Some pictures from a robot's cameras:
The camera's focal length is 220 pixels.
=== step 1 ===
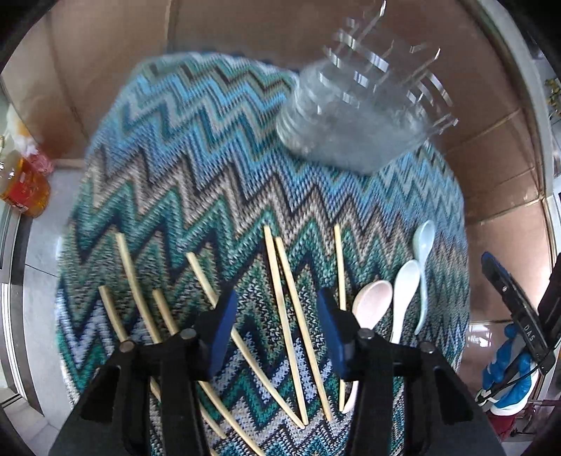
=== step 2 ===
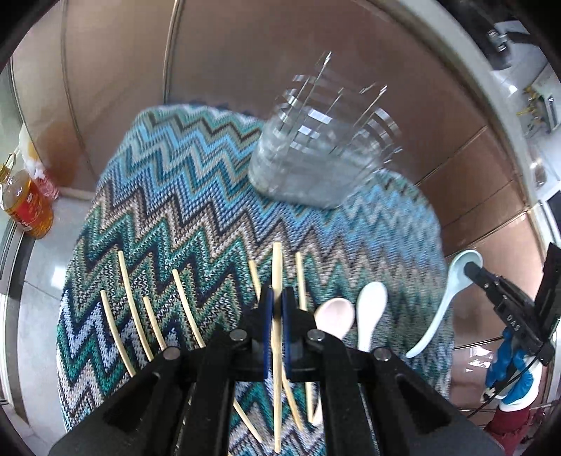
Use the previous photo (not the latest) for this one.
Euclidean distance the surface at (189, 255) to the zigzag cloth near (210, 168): 76 millimetres
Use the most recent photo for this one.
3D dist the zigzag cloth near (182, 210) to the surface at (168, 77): 242 millimetres
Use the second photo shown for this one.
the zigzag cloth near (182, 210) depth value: 214 millimetres
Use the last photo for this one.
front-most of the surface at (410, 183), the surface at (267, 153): the surface at (267, 153)
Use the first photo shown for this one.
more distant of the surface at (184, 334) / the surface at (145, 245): the surface at (145, 245)
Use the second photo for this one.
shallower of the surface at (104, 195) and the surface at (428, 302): the surface at (104, 195)
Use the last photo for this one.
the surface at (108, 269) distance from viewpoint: 160 millimetres
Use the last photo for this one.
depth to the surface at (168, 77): 242 millimetres
